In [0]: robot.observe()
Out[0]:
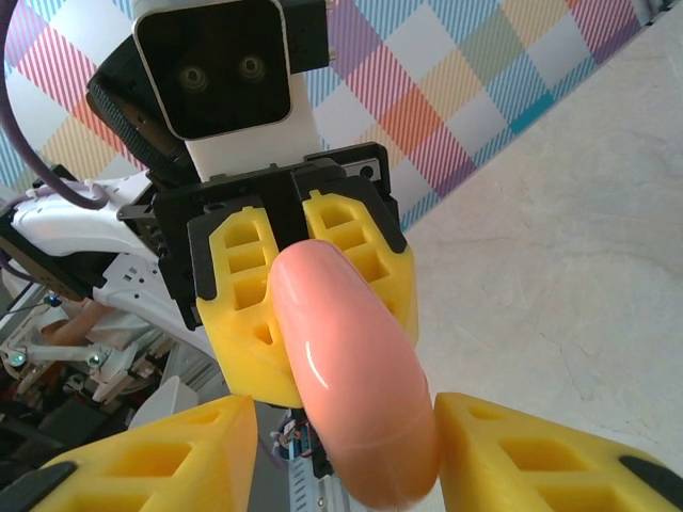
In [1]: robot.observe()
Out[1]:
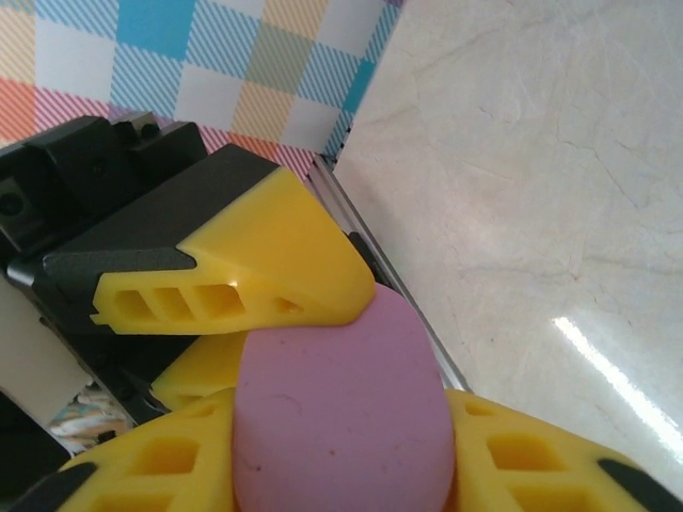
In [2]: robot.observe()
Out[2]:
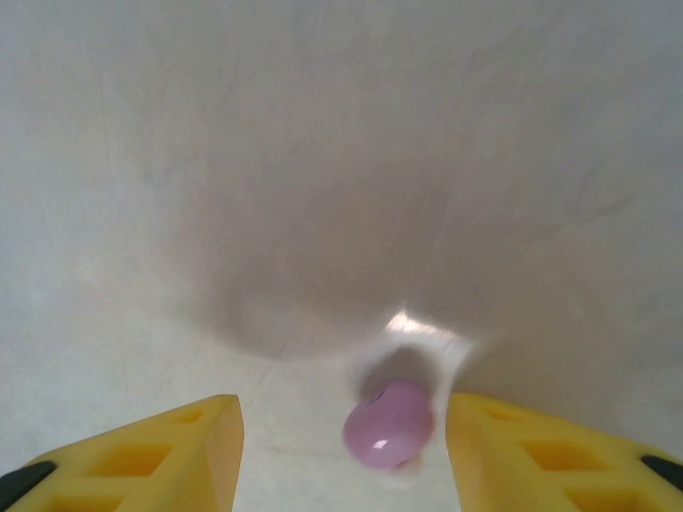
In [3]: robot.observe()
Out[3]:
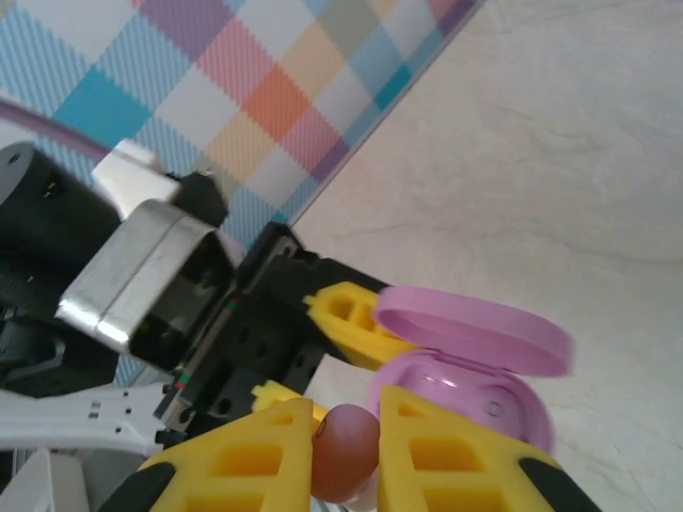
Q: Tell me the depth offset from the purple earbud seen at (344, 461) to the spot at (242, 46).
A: 511mm
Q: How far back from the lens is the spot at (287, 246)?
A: 194mm
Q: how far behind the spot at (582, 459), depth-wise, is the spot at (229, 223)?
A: 379mm
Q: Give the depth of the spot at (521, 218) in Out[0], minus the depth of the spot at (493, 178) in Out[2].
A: 489mm
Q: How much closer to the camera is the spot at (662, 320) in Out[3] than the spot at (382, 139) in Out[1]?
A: 235mm
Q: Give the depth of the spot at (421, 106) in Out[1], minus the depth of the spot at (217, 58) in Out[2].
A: 439mm
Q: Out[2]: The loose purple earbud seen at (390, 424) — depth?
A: 88mm
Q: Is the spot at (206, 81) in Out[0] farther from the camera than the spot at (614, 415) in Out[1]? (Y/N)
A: N
